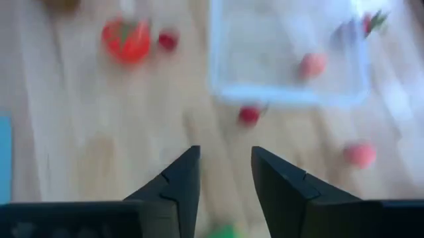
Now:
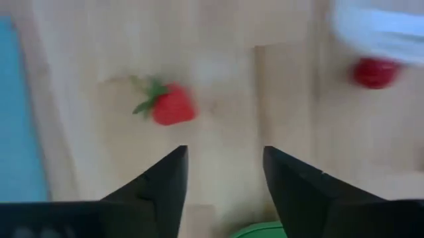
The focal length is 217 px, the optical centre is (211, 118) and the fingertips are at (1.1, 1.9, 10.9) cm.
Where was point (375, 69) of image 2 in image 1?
[247, 111]
